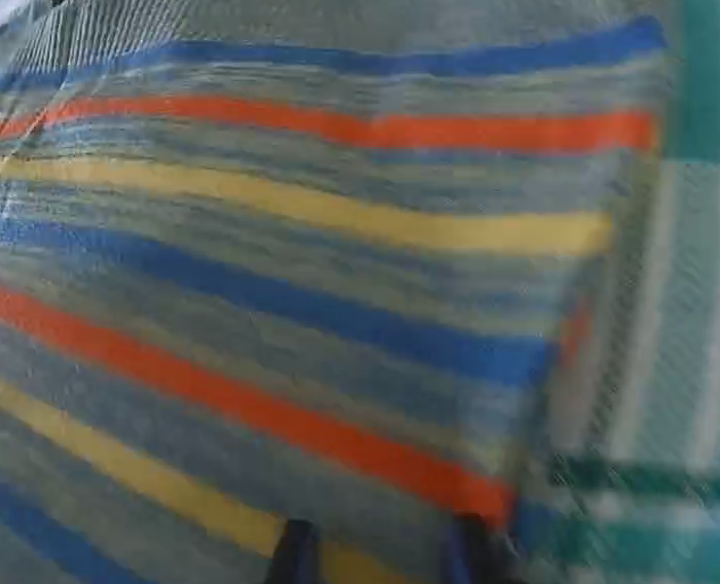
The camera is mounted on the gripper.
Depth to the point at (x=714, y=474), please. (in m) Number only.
0.095
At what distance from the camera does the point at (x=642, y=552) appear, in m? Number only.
0.093
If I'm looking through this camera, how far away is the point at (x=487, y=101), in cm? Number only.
14.7
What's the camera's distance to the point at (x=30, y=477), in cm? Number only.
13.9
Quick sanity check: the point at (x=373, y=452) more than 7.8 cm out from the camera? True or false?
true
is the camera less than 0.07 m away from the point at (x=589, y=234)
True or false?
false
